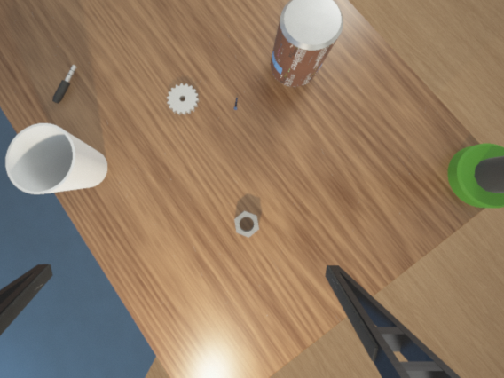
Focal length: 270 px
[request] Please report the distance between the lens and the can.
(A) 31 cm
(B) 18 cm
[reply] A
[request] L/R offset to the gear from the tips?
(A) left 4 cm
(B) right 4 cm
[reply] A
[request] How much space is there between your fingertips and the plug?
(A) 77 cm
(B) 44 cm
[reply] B
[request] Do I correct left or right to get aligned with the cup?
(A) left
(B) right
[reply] A
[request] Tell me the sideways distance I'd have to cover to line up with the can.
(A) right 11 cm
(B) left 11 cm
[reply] A
